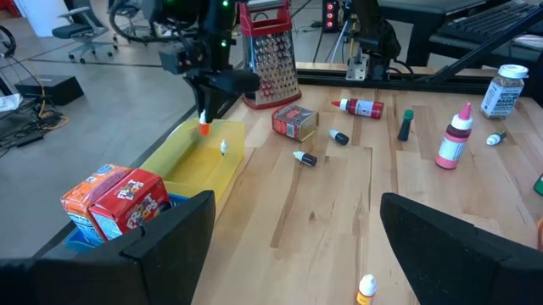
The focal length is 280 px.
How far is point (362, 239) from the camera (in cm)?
34.6
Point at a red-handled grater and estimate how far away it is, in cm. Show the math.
Pixel: (268, 47)
Opposite edges: (245, 56), (293, 53)
Span in pixels = √((293 - 245)² + (56 - 53)²) = 48 px
Actual span ≈ 10.1 cm
Distance from the camera = focal length × actual span / span in pixels = 280 × 10.1 / 48 = 58.9 cm
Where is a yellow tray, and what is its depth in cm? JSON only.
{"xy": [187, 161], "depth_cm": 48.8}
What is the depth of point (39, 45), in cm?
358.8
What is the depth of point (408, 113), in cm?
44.7
